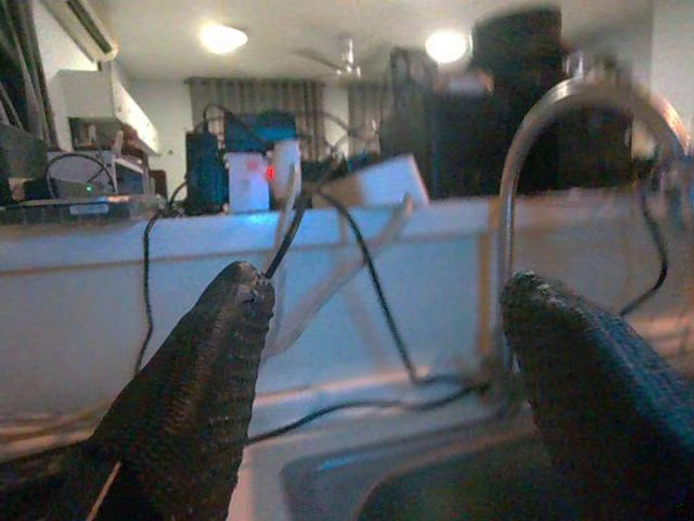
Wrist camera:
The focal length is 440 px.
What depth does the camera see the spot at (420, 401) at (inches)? 20.0 in
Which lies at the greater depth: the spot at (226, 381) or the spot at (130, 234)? the spot at (130, 234)
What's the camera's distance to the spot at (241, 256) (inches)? 17.1 in
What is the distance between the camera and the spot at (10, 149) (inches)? 18.2 in
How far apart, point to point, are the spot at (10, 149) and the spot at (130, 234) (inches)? 8.0 in
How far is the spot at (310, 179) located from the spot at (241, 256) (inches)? 4.3 in
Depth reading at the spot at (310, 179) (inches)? 18.3 in
